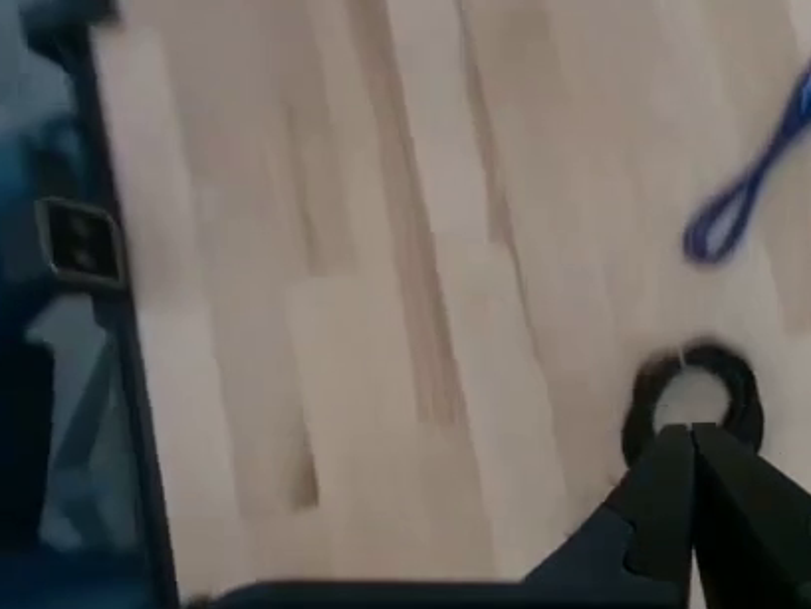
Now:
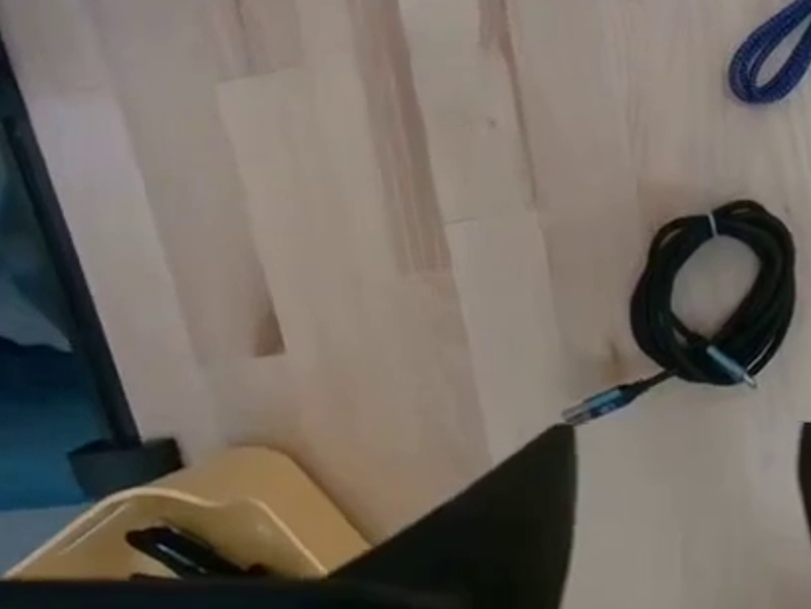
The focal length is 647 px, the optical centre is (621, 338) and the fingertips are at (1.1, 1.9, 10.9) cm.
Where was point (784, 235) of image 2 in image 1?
[743, 363]
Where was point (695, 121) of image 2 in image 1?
[662, 284]
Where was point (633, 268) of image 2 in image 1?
[622, 407]
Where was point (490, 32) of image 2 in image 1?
[496, 231]
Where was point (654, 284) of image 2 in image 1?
[638, 415]
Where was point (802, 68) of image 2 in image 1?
[741, 231]
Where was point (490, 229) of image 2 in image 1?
[501, 381]
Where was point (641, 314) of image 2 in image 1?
[630, 443]
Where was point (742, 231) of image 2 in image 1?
[708, 362]
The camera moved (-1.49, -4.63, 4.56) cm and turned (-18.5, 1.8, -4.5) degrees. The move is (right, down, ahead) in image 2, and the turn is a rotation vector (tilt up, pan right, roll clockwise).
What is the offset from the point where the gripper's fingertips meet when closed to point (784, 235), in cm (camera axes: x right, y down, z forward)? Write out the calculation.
In image 1: (743, 363)
Lens distortion: small
With the camera's turn undone = (743, 363) rotated by (18.5, -1.8, 4.5) degrees = (732, 159)
Disparity in y = 159 - 235 = -76 px
Pixels from centre = 159 - 338 = -179 px
Depth = (focal length * move down - pixels from centre * move ahead) / disparity = (647 * (-4.63) - (-179) * 4.56) / (-76) = (-2995.61 - (-816.24)) / (-76) = -2179.37 / (-76) = 28.7 cm
Right of the camera = (x - centre x) * depth / focal length = (784 - 621) * 28.7 / 647 = 7.2 cm
Down from the camera = (y - centre y) * depth / focal length = (235 - 338) * 28.7 / 647 = -4.6 cm
From the fingertips = (right, down, depth) - fingertips = (7.2, -4.6, 28.7) - (1.1, 1.9, 10.9) = (6.1, -6.5, 17.8) cm
Between the fingers? no
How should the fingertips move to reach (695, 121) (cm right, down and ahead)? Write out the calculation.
In image 1: (662, 284)
Lens distortion: small
With the camera's turn undone = (662, 284) rotated by (18.5, -1.8, 4.5) degrees = (657, 63)
Disparity in y = 63 - 121 = -58 px
Pixels from centre = 63 - 338 = -275 px
Depth = (focal length * move down - pixels from centre * move ahead) / disparity = (647 * (-4.63) - (-275) * 4.56) / (-58) = (-2995.61 - (-1254)) / (-58) = -1741.61 / (-58) = 30.0 cm
Right of the camera = (x - centre x) * depth / focal length = (695 - 621) * 30.0 / 647 = 3.4 cm
Down from the camera = (y - centre y) * depth / focal length = (121 - 338) * 30.0 / 647 = -10.1 cm
From the fingertips = (right, down, depth) - fingertips = (3.4, -10.1, 30.0) - (1.1, 1.9, 10.9) = (2.3, -12.0, 19.1) cm
Between the fingers? no
